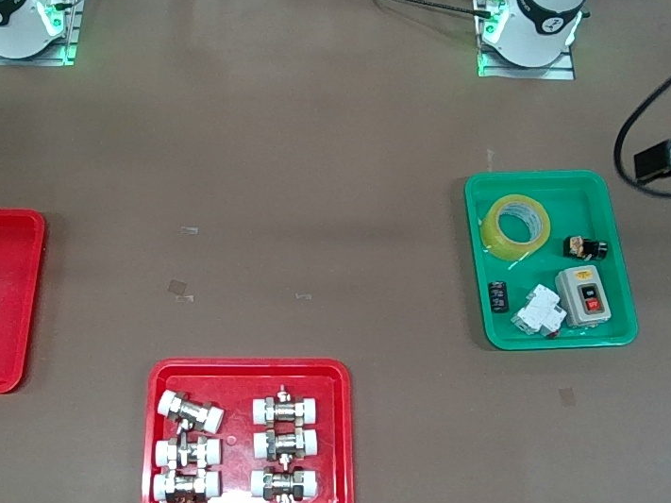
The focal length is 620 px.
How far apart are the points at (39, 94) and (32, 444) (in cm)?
68.7
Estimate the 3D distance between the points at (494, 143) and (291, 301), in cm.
51.3
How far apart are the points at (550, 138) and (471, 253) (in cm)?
30.8
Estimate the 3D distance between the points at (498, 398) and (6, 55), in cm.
116.9
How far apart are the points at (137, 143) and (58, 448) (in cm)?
58.3
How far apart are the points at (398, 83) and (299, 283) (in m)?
0.472
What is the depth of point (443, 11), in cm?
130.7
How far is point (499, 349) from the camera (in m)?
1.059
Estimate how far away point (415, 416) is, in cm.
103.6
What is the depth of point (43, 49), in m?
1.290
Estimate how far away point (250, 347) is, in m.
1.076
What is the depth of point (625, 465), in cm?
101.1
